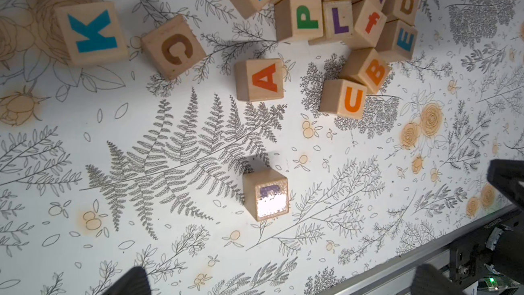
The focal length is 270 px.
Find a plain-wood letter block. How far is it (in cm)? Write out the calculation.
Pixel: (173, 49)
Endpoints: (153, 61), (194, 35)
Apparent size = √((194 - 153)² + (61 - 35)²) = 49 px
Real size ≈ 3.1 cm
Distance from the camera = focal length × real size / apparent size = 270 × 3.1 / 49 = 17.1 cm
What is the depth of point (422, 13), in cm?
31.5
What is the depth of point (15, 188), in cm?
17.1
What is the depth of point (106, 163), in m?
0.19
